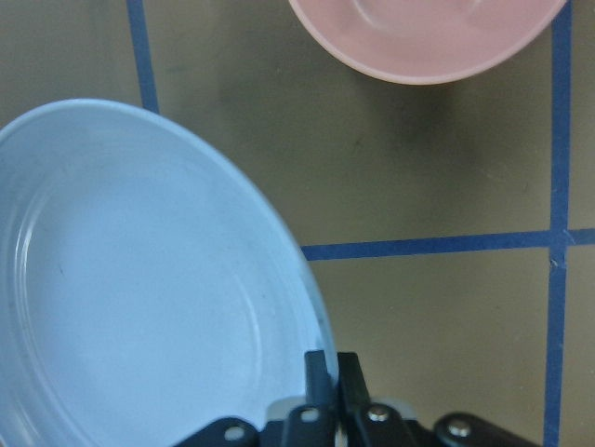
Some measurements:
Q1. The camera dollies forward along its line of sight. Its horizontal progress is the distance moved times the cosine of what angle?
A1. 76 deg

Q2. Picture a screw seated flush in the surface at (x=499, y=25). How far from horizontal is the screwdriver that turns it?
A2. 28 deg

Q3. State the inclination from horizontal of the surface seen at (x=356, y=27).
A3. 53 deg

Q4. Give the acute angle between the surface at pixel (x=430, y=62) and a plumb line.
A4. 26 deg

